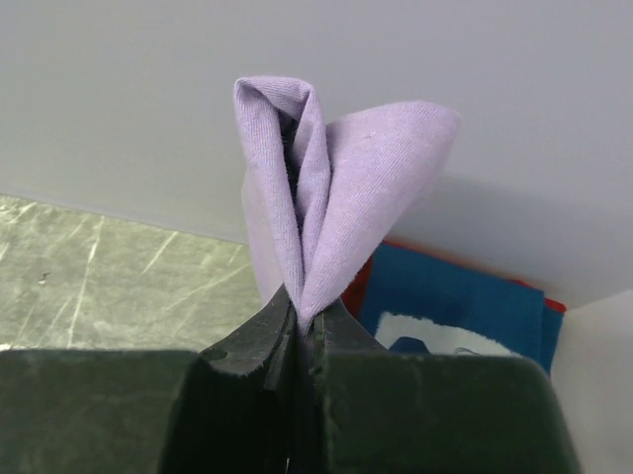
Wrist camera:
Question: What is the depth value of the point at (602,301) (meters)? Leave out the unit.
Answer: 0.446

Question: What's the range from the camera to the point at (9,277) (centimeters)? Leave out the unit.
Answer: 43.5

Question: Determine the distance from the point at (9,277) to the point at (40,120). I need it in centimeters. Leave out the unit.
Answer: 21.7

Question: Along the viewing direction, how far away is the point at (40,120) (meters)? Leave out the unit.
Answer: 0.324

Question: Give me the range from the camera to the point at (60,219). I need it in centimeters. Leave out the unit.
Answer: 46.9

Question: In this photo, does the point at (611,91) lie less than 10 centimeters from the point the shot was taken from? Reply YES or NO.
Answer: NO.

